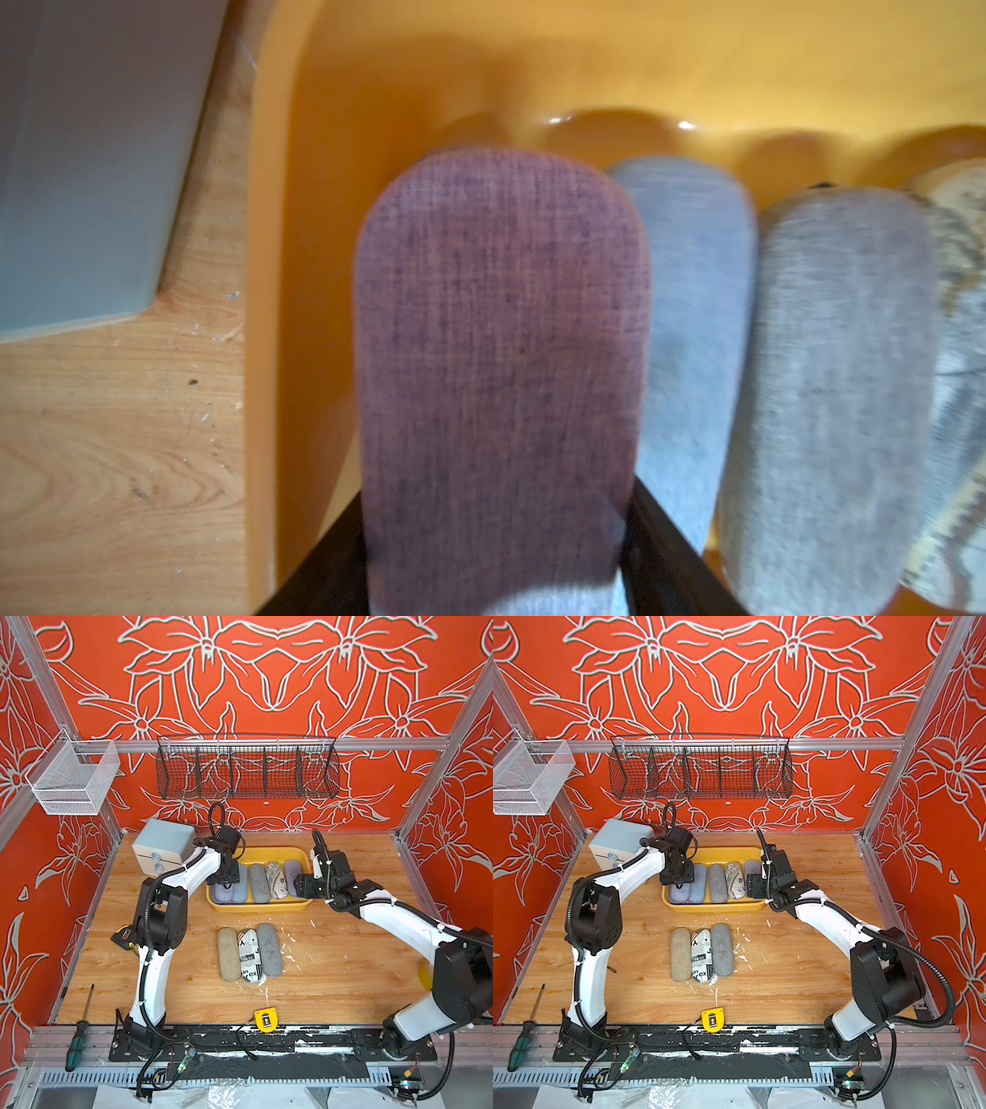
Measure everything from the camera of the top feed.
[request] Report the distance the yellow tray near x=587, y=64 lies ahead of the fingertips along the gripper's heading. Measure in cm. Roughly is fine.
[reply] 7
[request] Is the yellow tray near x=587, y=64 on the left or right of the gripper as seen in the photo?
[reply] right
